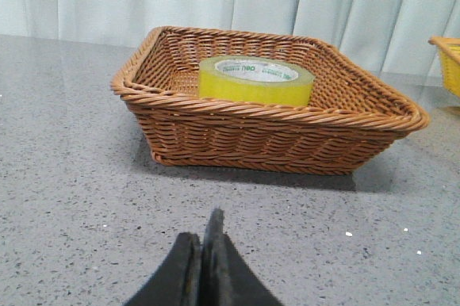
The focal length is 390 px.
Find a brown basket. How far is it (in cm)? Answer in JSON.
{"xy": [270, 135], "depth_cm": 28.7}
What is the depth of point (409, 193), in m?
0.317
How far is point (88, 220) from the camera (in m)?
0.245
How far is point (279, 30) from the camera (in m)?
0.741
